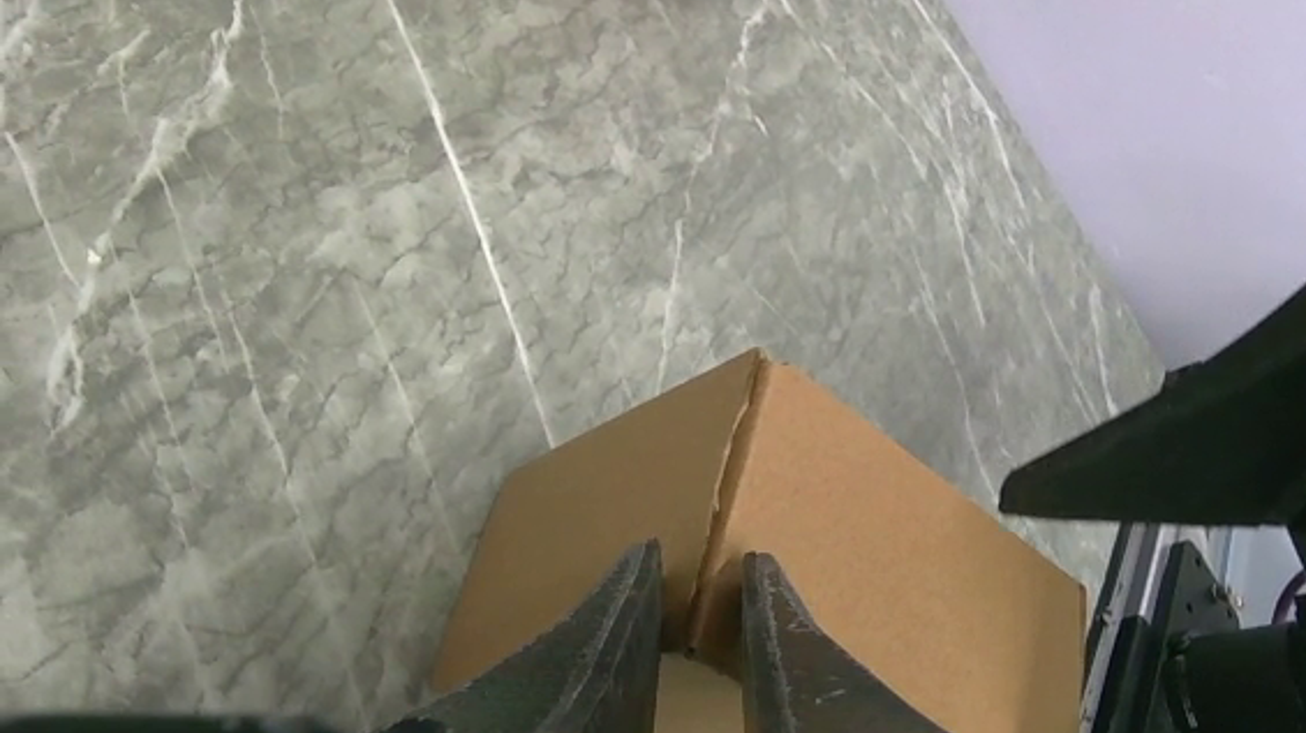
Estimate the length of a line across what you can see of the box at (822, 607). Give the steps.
Real size ≈ 14.7 cm
Edges: (505, 483), (1075, 707)
Size in the image = √((1075 - 505)² + (707 - 483)²) = 612 px
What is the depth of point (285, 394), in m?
0.21
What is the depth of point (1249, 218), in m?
0.58
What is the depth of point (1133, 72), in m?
0.56
